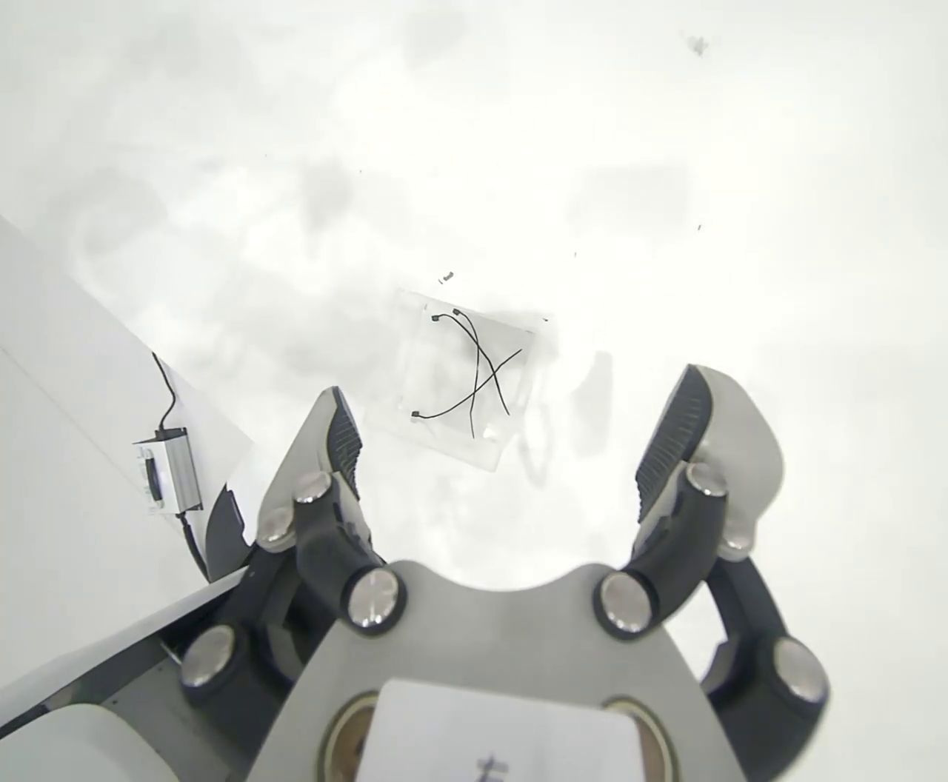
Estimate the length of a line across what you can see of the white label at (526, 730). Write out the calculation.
Real size: about 3.6 cm
Edges: (369, 730), (637, 730)
Size in the image = 637 - 369 = 268 px
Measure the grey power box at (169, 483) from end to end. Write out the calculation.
Real size: about 27.1 cm
Edges: (159, 431), (176, 513)
Size in the image = sqrt((176 - 159)^2 + (513 - 431)^2) = 84 px
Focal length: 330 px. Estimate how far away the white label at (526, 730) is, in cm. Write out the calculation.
Depth = focal length * real size / size in the image = 330 * 3.6 / 268 = 4.4 cm
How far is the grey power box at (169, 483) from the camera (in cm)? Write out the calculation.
Depth = focal length * real size / size in the image = 330 * 27.1 / 84 = 106.5 cm
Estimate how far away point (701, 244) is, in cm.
20.8
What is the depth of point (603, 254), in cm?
21.8
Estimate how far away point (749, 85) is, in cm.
19.5
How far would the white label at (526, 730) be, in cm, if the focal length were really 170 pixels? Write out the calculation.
Depth = focal length * real size / size in the image = 170 * 3.6 / 268 = 2.3 cm
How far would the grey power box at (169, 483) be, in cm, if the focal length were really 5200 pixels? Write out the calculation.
Depth = focal length * real size / size in the image = 5200 * 27.1 / 84 = 1677.6 cm
